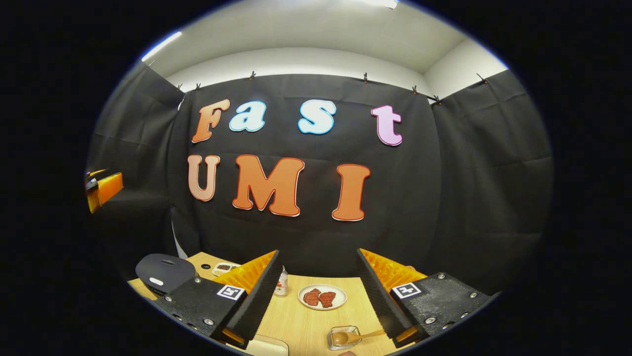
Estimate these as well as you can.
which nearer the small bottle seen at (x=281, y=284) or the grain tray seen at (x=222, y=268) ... the small bottle
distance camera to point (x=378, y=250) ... 740 mm
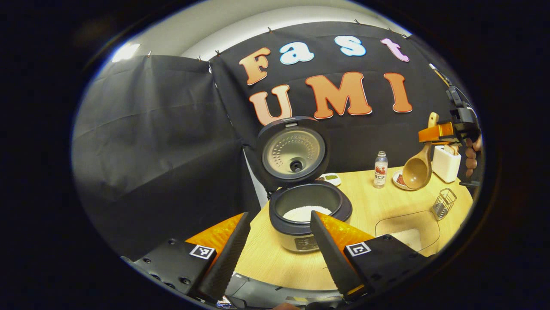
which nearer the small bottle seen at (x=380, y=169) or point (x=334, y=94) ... the small bottle seen at (x=380, y=169)
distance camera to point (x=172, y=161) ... 564 mm
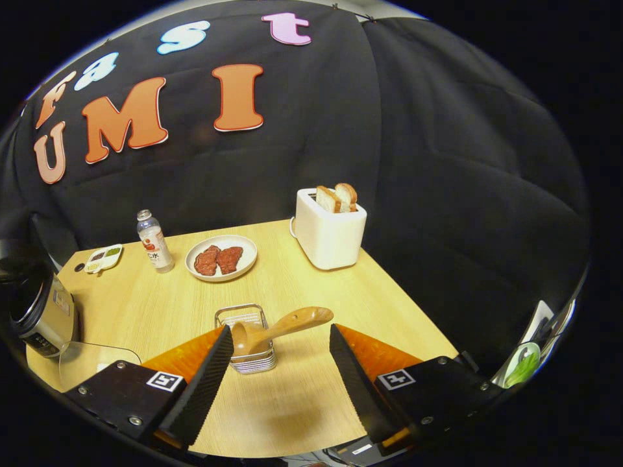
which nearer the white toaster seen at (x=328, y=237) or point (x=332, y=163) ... the white toaster seen at (x=328, y=237)
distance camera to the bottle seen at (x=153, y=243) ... 410 mm
